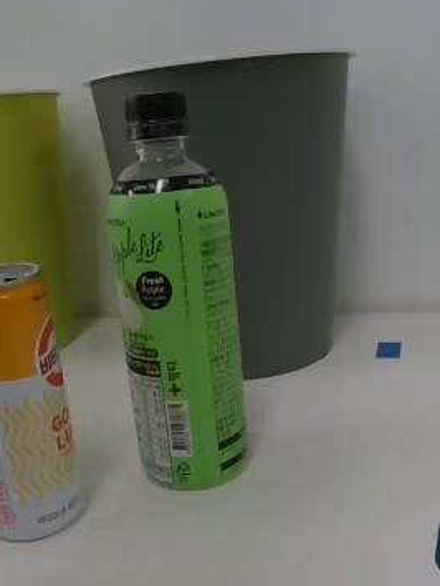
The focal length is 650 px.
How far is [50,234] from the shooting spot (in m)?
0.58

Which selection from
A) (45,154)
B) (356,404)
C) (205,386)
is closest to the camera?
(205,386)

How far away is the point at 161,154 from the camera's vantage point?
0.33 meters

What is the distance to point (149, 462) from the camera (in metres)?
0.36

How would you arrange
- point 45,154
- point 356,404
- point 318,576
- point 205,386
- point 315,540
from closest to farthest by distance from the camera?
point 318,576 → point 315,540 → point 205,386 → point 356,404 → point 45,154

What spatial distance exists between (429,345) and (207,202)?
0.971ft

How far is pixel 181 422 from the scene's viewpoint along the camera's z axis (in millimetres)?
340

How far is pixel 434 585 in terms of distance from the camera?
10.48 inches

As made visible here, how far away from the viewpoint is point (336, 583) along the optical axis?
27.2cm

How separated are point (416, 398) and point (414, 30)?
12.47 inches

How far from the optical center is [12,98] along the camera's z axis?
20.57 inches

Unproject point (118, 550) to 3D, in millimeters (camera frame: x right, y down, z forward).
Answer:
(-50, 126, 306)

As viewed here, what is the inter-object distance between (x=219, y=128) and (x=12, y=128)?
7.44 inches

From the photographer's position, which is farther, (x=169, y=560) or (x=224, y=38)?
(x=224, y=38)

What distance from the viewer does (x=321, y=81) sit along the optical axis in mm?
459

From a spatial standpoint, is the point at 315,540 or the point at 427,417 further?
the point at 427,417

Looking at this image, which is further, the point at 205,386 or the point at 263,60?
the point at 263,60

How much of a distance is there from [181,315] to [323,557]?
13.3 centimetres

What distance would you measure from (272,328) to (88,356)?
0.613 feet

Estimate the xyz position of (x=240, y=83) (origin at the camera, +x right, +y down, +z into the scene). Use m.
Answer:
(0.013, -0.133, 0.430)

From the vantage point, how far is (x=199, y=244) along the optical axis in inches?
12.58

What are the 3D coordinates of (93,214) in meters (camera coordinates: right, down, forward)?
(-0.130, -0.079, 0.671)

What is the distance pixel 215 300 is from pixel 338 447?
12.9cm
